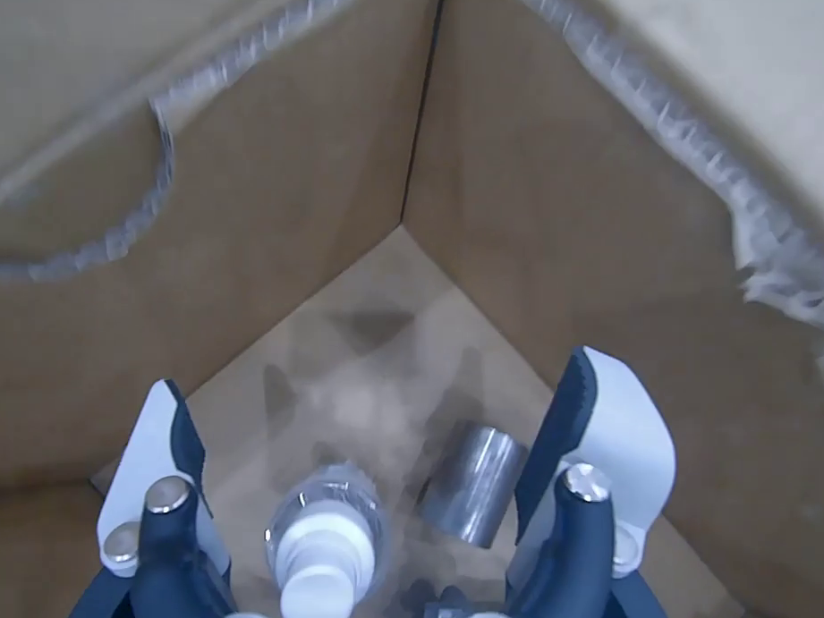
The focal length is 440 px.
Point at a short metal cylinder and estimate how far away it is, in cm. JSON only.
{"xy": [473, 483], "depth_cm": 19.6}
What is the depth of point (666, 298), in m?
0.13
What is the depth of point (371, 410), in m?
0.23
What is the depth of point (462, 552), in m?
0.22
